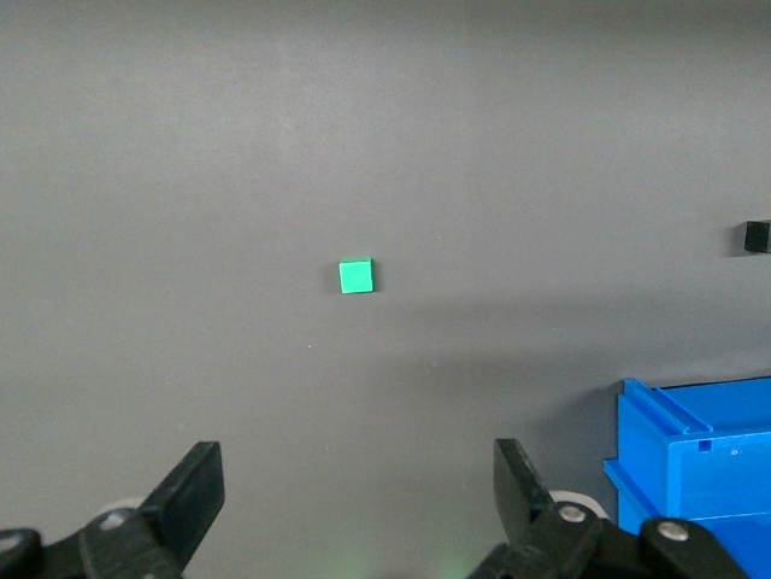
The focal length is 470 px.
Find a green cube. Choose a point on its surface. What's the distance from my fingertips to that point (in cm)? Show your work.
Where the fingertips would meet: at (359, 471), depth ≈ 16.4 cm
Green cube: at (357, 268), depth ≈ 53.9 cm
Forward = object depth - fingertip depth = 53.9 - 16.4 = 37.5 cm
Right of the fingertips ≈ -2.7 cm
Down from the fingertips ≈ -9.3 cm
Total distance = sqrt(forward^2 + right^2 + down^2) = sqrt(37.5^2 + (-2.7)^2 + (-9.3)^2) = 38.7 cm
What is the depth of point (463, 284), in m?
0.573
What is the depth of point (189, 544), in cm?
12.8
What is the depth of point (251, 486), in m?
0.632
